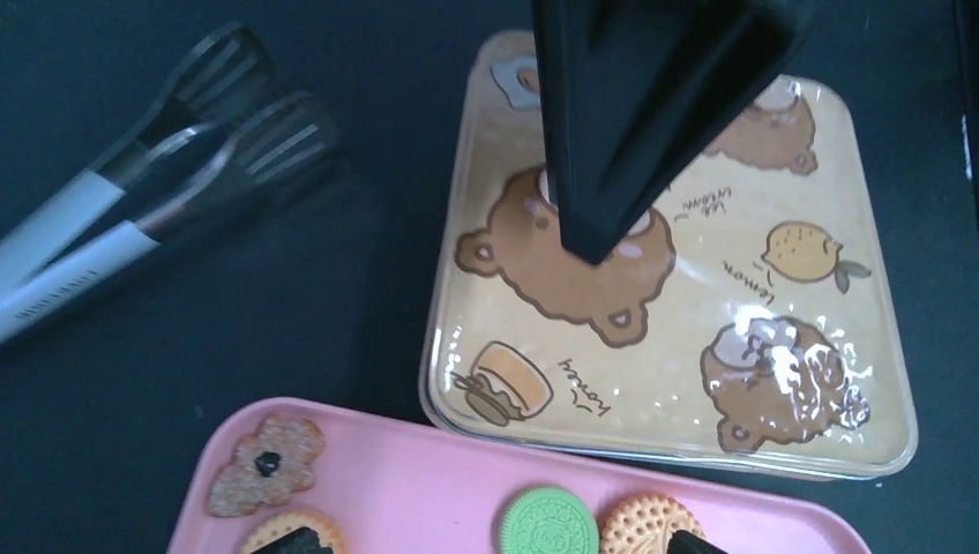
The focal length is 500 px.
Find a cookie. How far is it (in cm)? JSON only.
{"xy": [267, 473], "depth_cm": 22.1}
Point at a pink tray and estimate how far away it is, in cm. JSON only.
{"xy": [416, 484], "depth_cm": 23.0}
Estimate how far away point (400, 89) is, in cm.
30.2
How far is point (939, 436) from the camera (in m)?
0.248
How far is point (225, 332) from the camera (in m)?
0.253
